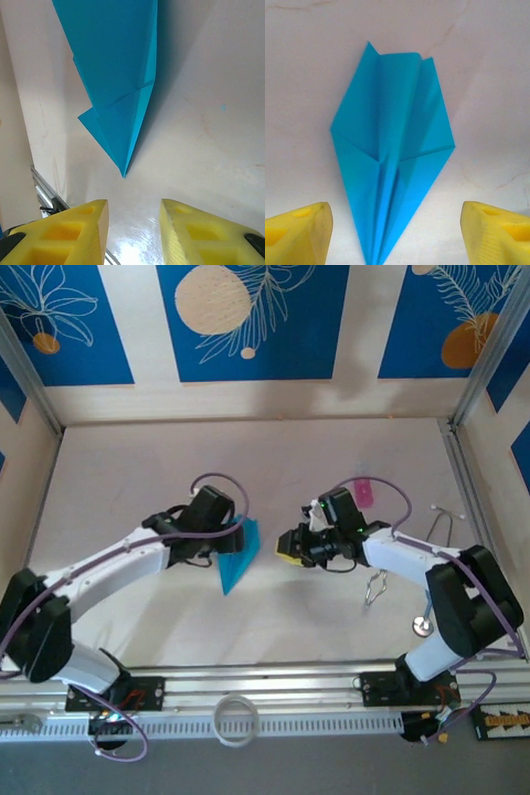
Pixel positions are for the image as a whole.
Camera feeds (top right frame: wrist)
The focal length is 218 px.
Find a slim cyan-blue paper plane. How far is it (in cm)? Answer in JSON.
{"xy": [392, 138], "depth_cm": 19.7}
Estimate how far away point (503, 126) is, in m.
0.24
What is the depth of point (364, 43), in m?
0.22
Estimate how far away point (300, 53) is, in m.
0.20
